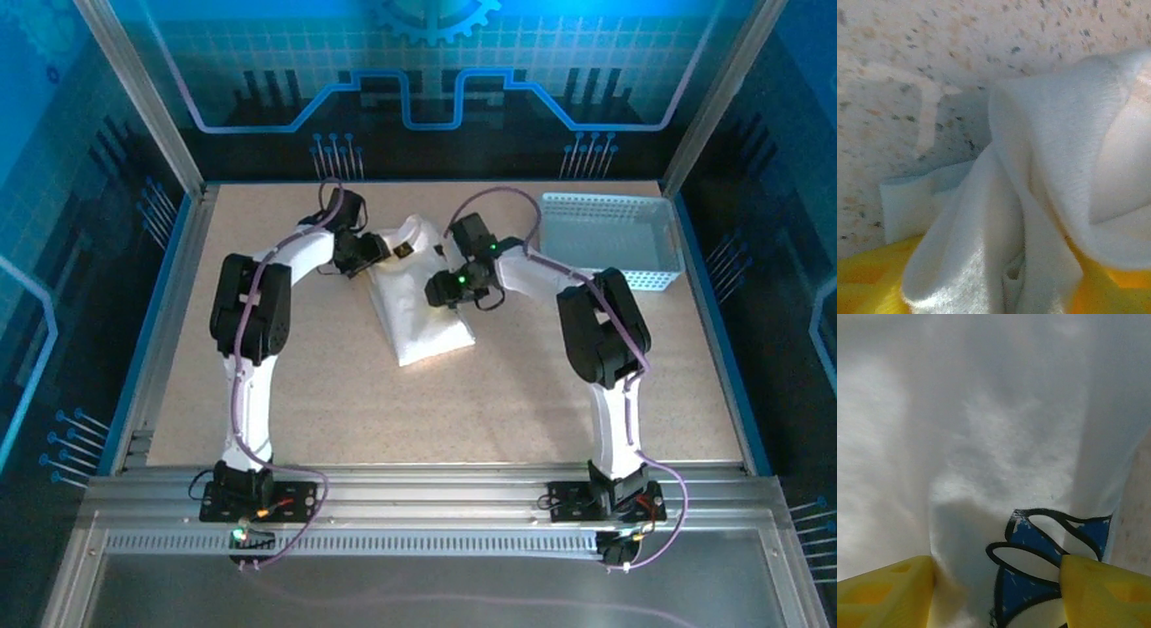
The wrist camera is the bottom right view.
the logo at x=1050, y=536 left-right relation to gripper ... Right.
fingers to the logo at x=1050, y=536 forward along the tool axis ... 0.8 cm.
